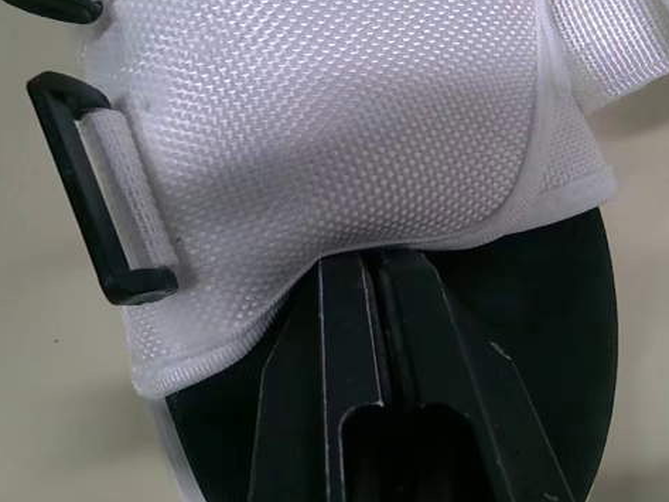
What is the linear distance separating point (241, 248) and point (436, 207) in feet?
0.101

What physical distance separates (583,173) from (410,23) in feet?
0.136

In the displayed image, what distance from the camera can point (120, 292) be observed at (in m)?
0.067

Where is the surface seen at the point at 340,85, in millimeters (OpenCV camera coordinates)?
(1, -25, 81)

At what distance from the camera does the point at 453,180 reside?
3.43 inches

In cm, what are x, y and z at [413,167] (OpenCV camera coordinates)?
(1.2, -1.3, 8.4)

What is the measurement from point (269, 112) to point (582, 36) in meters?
0.057

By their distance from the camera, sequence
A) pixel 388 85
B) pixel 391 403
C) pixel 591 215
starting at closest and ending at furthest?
1. pixel 391 403
2. pixel 388 85
3. pixel 591 215

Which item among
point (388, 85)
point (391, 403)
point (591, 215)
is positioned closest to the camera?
point (391, 403)

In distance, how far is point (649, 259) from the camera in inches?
4.99

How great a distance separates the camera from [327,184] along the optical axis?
0.081m

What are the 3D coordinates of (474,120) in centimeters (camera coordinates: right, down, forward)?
(2.2, -2.1, 8.7)

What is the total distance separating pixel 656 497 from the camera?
0.107 meters

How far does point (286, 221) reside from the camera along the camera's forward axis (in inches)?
3.19

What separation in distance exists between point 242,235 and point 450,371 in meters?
0.036

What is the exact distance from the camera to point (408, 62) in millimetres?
83

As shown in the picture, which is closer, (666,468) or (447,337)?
(447,337)

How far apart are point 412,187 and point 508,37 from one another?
1.21 inches

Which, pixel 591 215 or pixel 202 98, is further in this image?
pixel 591 215

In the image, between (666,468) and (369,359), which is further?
(666,468)

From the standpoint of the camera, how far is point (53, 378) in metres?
0.100

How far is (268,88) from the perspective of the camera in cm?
8.0

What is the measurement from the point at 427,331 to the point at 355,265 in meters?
0.018
